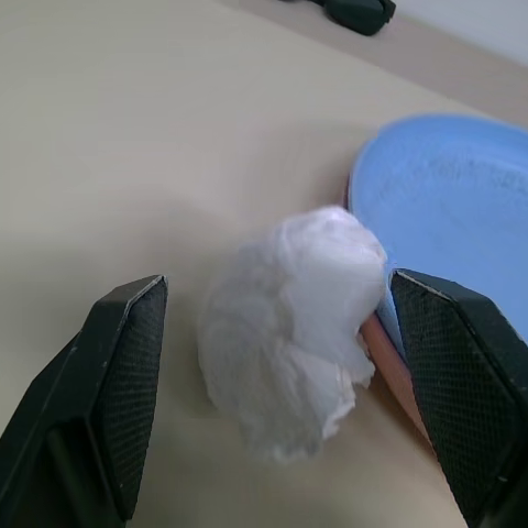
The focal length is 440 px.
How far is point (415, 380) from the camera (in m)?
0.087
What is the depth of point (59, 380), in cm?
6.5
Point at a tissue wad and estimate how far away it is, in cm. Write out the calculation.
Pixel: (294, 319)
Endpoints: (270, 458), (302, 214)
Size in the image = sqrt((302 - 270)^2 + (458 - 214)^2) = 246 px
Physical size: about 5.7 cm
Distance = focal length * physical size / size in the image = 440 * 5.7 / 246 = 10.2 cm
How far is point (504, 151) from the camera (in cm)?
23.8
